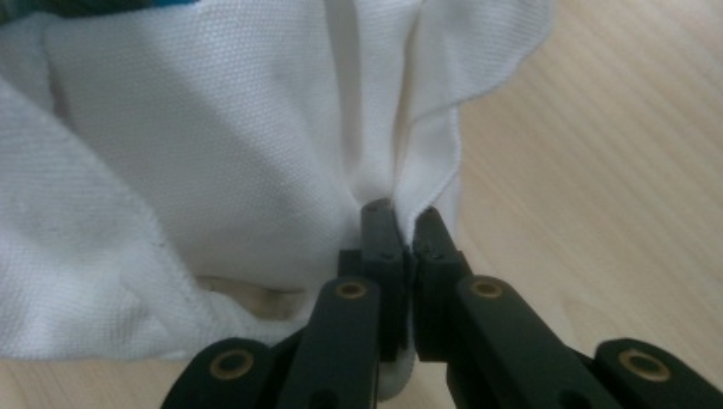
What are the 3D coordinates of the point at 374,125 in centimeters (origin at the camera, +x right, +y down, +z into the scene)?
(0.5, -2.8, 12.7)

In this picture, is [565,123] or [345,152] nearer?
[345,152]

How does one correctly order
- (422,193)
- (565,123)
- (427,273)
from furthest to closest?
(565,123) → (422,193) → (427,273)

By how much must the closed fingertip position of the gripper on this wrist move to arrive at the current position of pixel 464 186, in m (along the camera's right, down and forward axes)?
(0.034, -0.016, 0.041)

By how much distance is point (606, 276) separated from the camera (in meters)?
0.146

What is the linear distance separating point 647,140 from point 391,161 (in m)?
0.115

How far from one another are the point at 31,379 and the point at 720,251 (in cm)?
27.2

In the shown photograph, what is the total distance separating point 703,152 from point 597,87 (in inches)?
1.98

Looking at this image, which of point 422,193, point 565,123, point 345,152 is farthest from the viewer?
point 565,123

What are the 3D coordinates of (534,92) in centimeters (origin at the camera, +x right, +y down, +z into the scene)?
(7.6, -4.9, 16.0)

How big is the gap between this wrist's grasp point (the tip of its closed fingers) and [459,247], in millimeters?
48

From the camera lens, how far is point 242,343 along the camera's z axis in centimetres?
6.1

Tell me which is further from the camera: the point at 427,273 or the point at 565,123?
the point at 565,123

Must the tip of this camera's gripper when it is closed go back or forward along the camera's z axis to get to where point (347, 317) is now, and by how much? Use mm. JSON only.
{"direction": "back", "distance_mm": 48}

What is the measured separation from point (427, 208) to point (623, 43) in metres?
0.137

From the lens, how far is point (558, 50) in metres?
0.163

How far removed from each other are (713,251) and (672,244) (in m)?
0.016

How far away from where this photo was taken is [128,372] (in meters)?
0.139

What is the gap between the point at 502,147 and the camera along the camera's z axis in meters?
0.156

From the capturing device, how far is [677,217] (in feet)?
0.491

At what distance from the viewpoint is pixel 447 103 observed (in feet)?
0.368

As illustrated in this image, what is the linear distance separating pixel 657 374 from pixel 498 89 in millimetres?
132

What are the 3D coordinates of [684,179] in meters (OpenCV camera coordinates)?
(0.135, -0.011, 0.153)

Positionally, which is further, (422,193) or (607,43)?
(607,43)

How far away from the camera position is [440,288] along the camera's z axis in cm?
7.8

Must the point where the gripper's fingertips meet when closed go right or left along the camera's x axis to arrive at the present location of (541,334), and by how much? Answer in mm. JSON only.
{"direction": "right", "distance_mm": 20}

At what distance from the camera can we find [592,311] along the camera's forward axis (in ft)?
0.471
